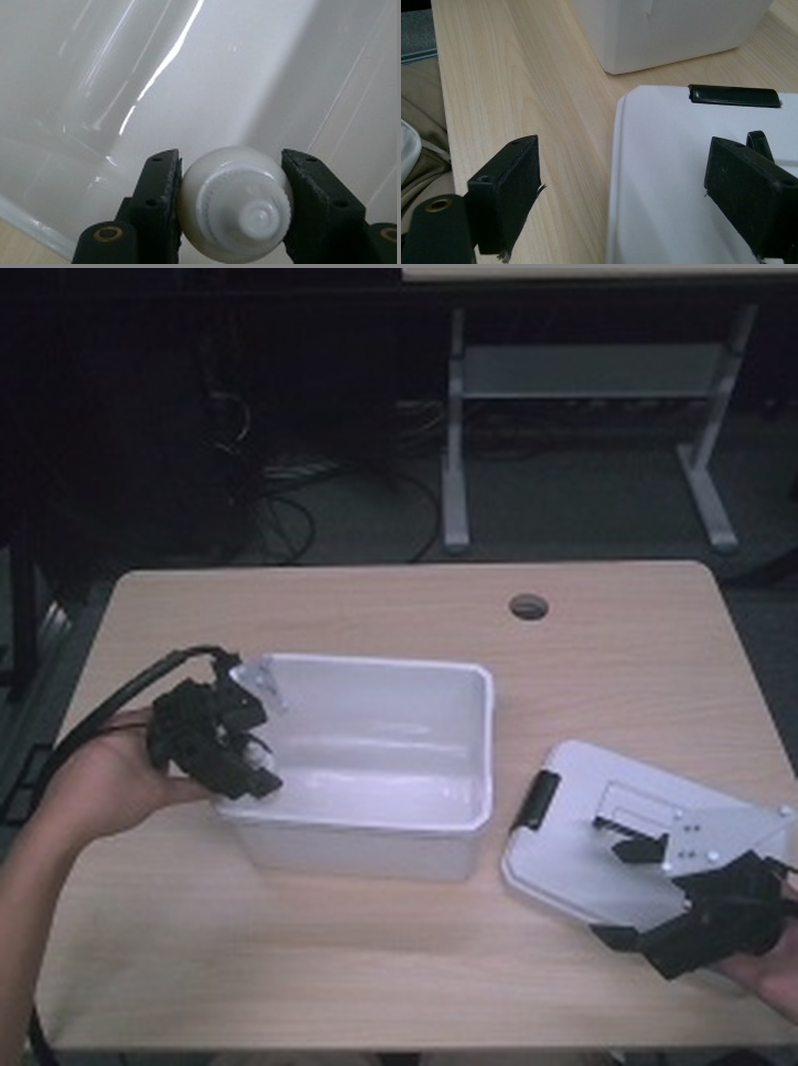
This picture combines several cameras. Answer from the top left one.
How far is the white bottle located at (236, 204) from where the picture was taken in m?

0.083 m from the camera.

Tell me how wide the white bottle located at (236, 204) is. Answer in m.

I'd say 0.028 m.

